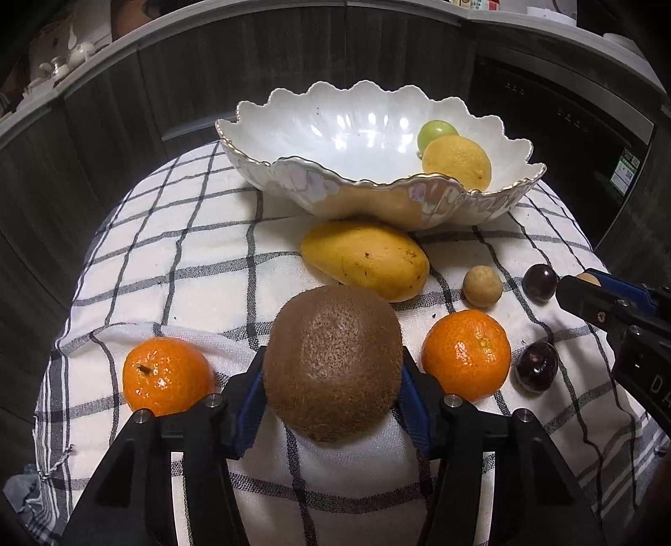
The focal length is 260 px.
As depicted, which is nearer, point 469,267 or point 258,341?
point 258,341

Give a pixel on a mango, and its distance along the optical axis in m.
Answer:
(365, 261), 0.126 m

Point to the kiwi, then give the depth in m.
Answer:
(334, 363), 0.082 m

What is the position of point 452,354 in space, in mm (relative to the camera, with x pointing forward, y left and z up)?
(98, -50, -29)

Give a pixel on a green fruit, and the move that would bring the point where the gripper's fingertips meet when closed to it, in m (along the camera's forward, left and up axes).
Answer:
(434,131), offset (0.081, -0.103, 0.189)

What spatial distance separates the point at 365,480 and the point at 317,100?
373mm

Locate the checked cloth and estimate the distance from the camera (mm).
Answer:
(189,261), 171 mm

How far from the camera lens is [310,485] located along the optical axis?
0.294ft

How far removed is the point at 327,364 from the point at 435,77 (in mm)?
895

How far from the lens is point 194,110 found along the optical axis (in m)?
0.56

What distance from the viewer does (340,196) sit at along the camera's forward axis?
124mm

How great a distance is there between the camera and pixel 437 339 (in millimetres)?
106

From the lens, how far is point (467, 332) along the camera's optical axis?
10.1cm

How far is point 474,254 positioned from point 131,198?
1.248 feet

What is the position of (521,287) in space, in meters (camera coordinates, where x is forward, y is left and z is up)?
(0.155, -0.141, -0.001)

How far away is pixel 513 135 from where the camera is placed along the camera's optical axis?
47.2 centimetres

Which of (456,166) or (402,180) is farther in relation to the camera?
(456,166)

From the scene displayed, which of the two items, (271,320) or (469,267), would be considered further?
(469,267)

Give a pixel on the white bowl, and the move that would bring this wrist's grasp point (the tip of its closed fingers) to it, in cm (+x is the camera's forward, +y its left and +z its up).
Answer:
(319, 189), offset (-1.0, 0.6, 8.2)

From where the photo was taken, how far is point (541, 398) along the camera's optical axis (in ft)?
0.35

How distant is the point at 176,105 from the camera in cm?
52.7

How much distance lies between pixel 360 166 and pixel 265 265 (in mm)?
143

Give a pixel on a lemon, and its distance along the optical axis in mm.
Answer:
(457,162), 157 mm
